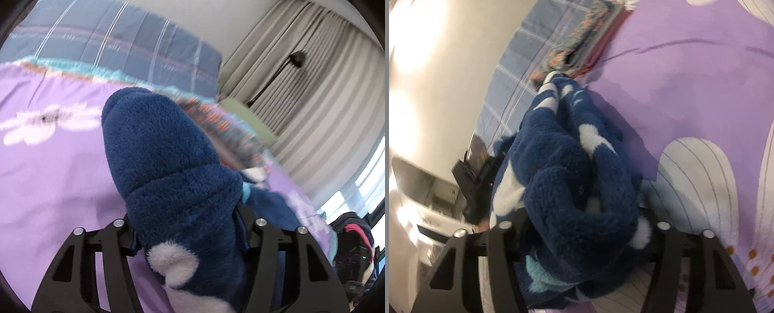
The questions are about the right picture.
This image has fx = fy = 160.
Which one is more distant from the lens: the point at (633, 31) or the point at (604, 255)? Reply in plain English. The point at (633, 31), by depth.
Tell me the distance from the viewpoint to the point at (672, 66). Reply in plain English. I'd say 10.3 cm.
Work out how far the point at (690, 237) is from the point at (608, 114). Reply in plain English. That's roughly 13.6 cm.
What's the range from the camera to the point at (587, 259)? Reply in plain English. The depth is 6.7 cm.
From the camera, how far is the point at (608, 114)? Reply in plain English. Somewhere near 16.5 cm.
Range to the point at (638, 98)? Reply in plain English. The point at (638, 98) sits about 13.2 cm away.
